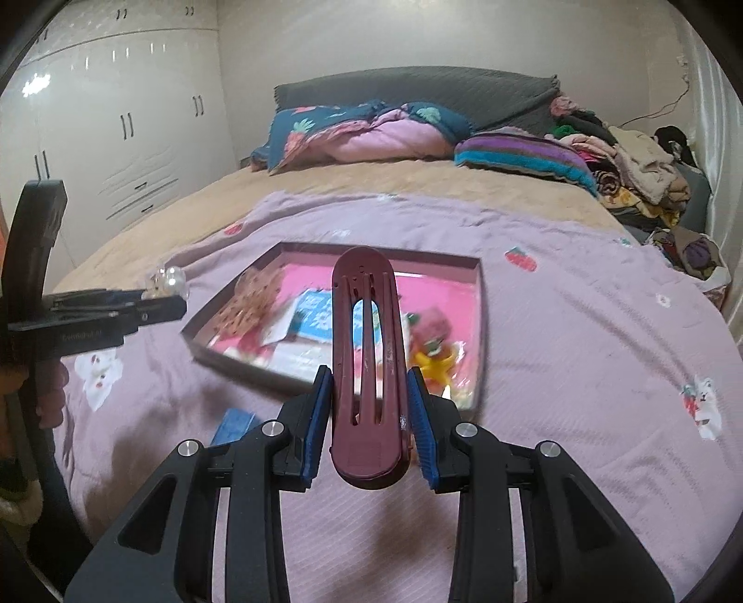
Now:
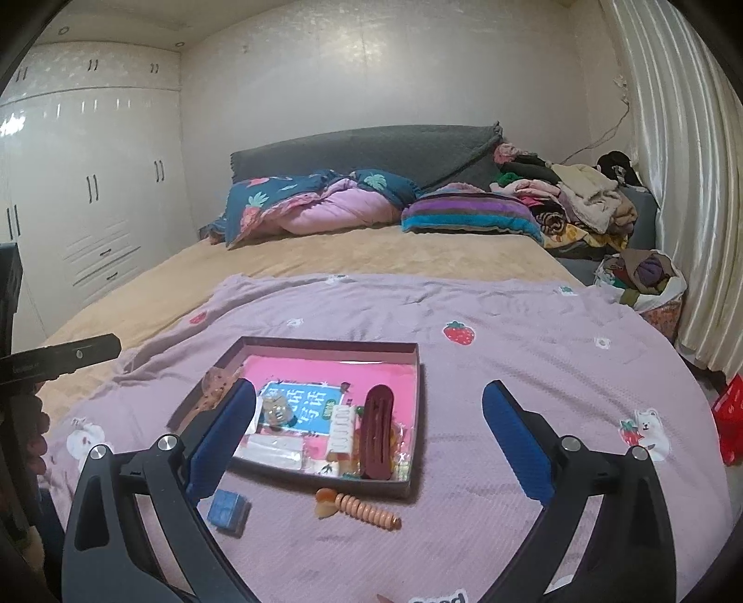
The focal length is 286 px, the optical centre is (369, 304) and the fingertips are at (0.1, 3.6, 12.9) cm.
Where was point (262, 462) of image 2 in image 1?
[290, 374]
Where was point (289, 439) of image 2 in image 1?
[325, 350]
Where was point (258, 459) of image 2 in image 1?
[286, 371]
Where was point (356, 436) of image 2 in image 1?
[409, 352]
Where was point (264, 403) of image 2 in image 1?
[298, 311]
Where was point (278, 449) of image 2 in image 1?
[311, 361]
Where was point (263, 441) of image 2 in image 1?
[294, 351]
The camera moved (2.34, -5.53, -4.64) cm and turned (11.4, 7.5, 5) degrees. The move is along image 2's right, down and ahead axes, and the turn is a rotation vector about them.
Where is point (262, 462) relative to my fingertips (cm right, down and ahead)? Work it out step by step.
Same point in image 1: (290, 374)
Lens distortion: too large to triangulate
Estimated depth ≈ 26.5 cm
Right of the camera ≈ -11.9 cm
Down from the camera ≈ 17.5 cm
From the fingertips = (right, down, depth) − fingertips = (-11.9, 17.5, 26.5) − (0.1, 3.6, 12.9) = (-12.0, 13.9, 13.6) cm
Is that point where the fingertips would close? no
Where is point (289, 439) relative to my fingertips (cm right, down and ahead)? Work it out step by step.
Same point in image 1: (325, 350)
Lens distortion: too large to triangulate
Estimated depth ≈ 28.7 cm
Right of the camera ≈ -9.0 cm
Down from the camera ≈ 15.1 cm
From the fingertips = (right, down, depth) − fingertips = (-9.0, 15.1, 28.7) − (0.1, 3.6, 12.9) = (-9.1, 11.5, 15.8) cm
Is that point where the fingertips would close? no
